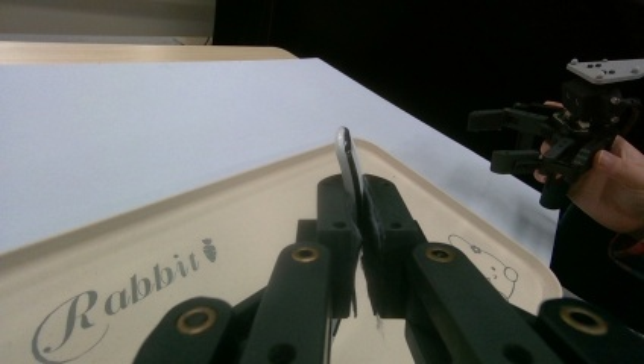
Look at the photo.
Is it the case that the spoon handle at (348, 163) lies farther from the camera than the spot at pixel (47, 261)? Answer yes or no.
No.

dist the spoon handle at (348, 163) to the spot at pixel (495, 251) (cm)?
30.3

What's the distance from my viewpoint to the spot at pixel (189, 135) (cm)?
31.6

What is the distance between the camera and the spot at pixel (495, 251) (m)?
0.335

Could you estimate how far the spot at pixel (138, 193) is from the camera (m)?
0.242

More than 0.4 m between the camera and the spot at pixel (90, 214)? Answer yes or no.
No.

